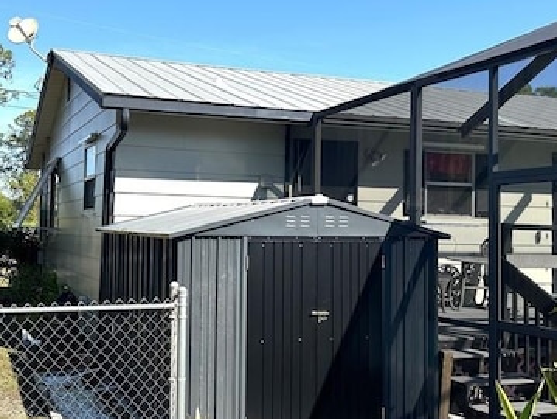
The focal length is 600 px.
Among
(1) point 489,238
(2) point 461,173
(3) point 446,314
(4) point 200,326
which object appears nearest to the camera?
(4) point 200,326

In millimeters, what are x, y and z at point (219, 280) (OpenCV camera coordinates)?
(-462, 545, 4593)

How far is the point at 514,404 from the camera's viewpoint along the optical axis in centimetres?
534

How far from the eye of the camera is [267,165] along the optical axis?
7694mm

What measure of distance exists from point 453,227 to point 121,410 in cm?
490

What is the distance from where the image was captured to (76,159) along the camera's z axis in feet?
29.8

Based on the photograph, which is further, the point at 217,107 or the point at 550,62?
the point at 217,107

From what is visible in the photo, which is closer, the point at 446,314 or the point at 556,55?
the point at 556,55

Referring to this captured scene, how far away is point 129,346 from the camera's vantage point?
587 centimetres

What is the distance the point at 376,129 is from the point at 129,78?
320 centimetres

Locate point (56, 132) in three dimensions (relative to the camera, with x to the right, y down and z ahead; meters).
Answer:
(-4.33, -1.50, 11.21)

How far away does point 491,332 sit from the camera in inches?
203

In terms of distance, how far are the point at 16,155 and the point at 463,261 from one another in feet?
138

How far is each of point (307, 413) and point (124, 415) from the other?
1670 millimetres

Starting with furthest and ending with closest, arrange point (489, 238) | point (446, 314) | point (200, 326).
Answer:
point (446, 314) > point (489, 238) > point (200, 326)

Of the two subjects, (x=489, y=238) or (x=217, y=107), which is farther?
(x=217, y=107)

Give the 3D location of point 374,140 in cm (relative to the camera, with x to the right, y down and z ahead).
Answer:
(120, -89, 789)

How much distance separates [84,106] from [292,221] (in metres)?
4.86

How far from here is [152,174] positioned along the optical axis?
6990mm

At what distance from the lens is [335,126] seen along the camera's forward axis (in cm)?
747

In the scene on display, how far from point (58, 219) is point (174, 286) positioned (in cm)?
755

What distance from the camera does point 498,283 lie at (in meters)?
5.19

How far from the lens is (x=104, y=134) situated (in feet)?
23.5
